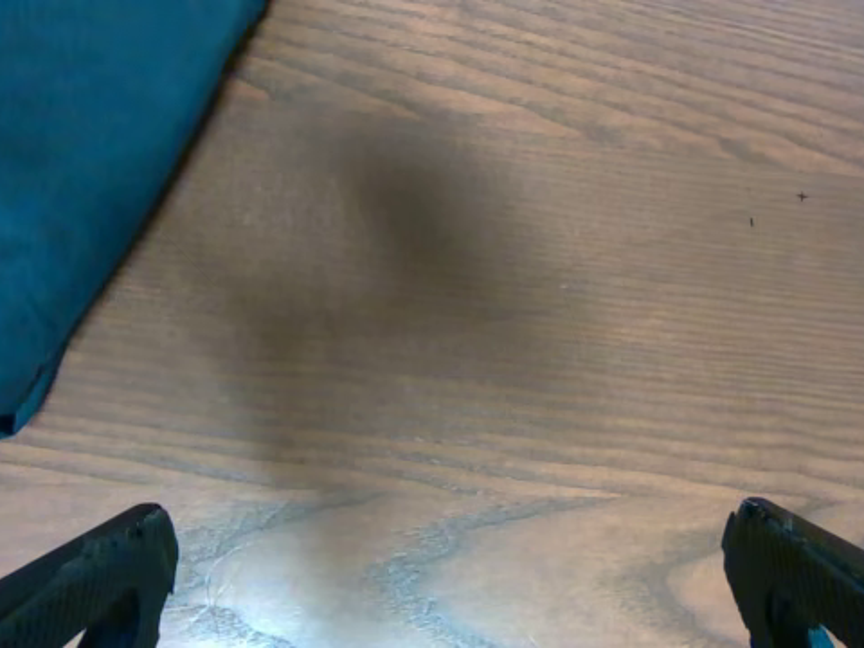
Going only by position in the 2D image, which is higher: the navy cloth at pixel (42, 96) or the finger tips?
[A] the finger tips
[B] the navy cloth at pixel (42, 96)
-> [B]
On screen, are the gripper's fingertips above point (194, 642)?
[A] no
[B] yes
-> [B]
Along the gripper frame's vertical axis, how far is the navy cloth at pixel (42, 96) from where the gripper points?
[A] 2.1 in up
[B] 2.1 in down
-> [A]
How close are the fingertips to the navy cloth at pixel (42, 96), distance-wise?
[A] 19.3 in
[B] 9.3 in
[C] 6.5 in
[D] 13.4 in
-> [B]
